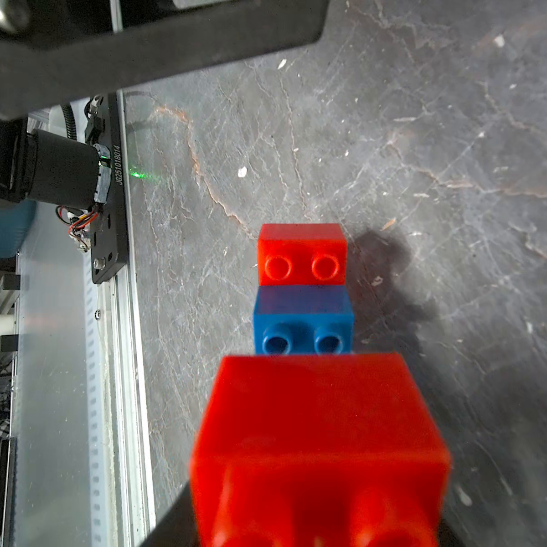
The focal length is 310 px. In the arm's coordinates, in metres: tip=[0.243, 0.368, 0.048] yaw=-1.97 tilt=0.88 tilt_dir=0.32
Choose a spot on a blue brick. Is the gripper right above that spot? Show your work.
Blue brick: at (303, 316)
Going straight down, the gripper lands at: (300, 441)
Error right in the picture: about 0.003 m
Error up in the picture: about 0.036 m
Picture right, in the arm's axes = (cos(yaw), sin(yaw)) = (cos(-1.97), sin(-1.97)) = (-0.389, -0.921)
Picture up, in the arm's axes = (-sin(yaw), cos(yaw)) = (0.921, -0.389)
Move = error right * picture right + error up * picture up = 0.003 * (-0.389, -0.921) + 0.036 * (0.921, -0.389) = (0.032, -0.017) m
Goal = tip + move = (0.243, 0.368) + (0.032, -0.017) = (0.275, 0.351) m
Distance to move = sqrt(0.032^2 + (-0.017)^2) = 0.036 m
Lined up (within 0.02 m)? 0.036 >= 0.02, so no
